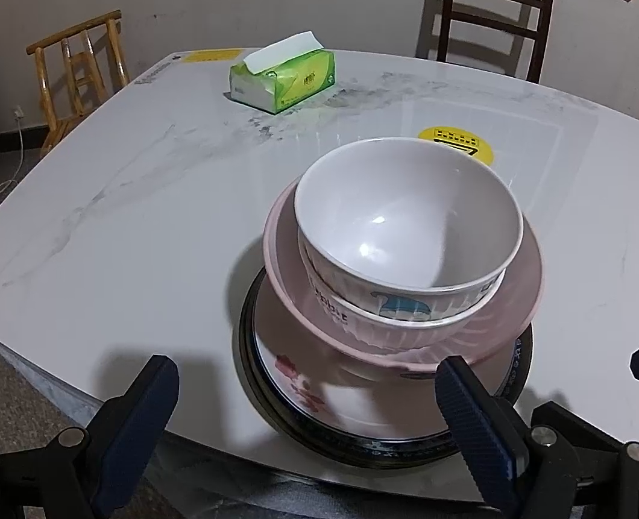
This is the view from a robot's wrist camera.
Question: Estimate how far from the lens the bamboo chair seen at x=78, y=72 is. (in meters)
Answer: 1.14 m

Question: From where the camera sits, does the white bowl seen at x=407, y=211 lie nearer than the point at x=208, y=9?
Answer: Yes

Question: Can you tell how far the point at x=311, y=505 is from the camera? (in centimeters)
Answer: 21 cm

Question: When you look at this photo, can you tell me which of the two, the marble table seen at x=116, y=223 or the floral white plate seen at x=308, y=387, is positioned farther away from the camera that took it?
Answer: The marble table

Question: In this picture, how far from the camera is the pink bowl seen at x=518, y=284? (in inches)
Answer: 7 in

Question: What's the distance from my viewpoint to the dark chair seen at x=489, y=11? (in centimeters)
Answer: 92 cm

